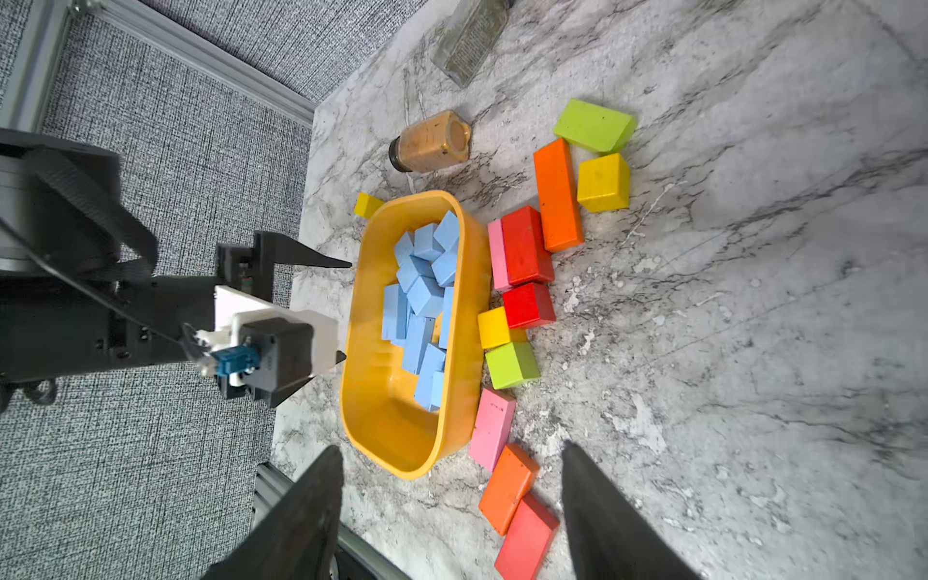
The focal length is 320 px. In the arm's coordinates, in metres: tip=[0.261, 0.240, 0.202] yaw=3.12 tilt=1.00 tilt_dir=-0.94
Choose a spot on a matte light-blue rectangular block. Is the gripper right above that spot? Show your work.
Matte light-blue rectangular block: pixel (427, 295)
Spot straight below the gripper: (638, 416)
Offset right in the image ≈ -0.187 m
Offset up in the image ≈ 0.105 m
Image right, in the arm's axes = (cos(yaw), sin(yaw)) = (cos(3.12), sin(3.12)) = (-1.000, 0.022)
Image up, in the arm's axes = (-sin(yaw), cos(yaw)) = (-0.022, -1.000)
Move = offset right · image right + offset up · image up = -0.187 · (-1.000, 0.022) + 0.105 · (-0.022, -1.000) = (0.185, -0.109) m
Target = tip + move = (0.261, 0.240) + (0.185, -0.109) = (0.446, 0.131) m
Distance to move = √(0.185² + (-0.109)²) = 0.215 m
Lined up (within 0.02 m)? 0.215 ≥ 0.02, so no
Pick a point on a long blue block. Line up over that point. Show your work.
Long blue block: pixel (420, 329)
Spot straight below the gripper: (638, 416)
Offset right in the image ≈ -0.210 m
Offset up in the image ≈ 0.073 m
Image right, in the arm's axes = (cos(yaw), sin(yaw)) = (cos(3.12), sin(3.12)) = (-1.000, 0.022)
Image up, in the arm's axes = (-sin(yaw), cos(yaw)) = (-0.022, -1.000)
Move = offset right · image right + offset up · image up = -0.210 · (-1.000, 0.022) + 0.073 · (-0.022, -1.000) = (0.208, -0.078) m
Target = tip + move = (0.261, 0.240) + (0.208, -0.078) = (0.469, 0.162) m
Distance to move = √(0.208² + (-0.078)²) = 0.222 m
Lined up before moving (within 0.02 m)? 0.222 ≥ 0.02, so no
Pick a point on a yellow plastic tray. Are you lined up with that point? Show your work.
Yellow plastic tray: pixel (404, 436)
Spot straight below the gripper: (638, 416)
Offset right in the image ≈ -0.232 m
Offset up in the image ≈ -0.035 m
Image right, in the arm's axes = (cos(yaw), sin(yaw)) = (cos(3.12), sin(3.12)) = (-1.000, 0.022)
Image up, in the arm's axes = (-sin(yaw), cos(yaw)) = (-0.022, -1.000)
Move = offset right · image right + offset up · image up = -0.232 · (-1.000, 0.022) + (-0.035) · (-0.022, -1.000) = (0.233, 0.030) m
Target = tip + move = (0.261, 0.240) + (0.233, 0.030) = (0.494, 0.270) m
Distance to move = √(0.233² + 0.030²) = 0.235 m
Lined up (within 0.02 m)? 0.235 ≥ 0.02, so no
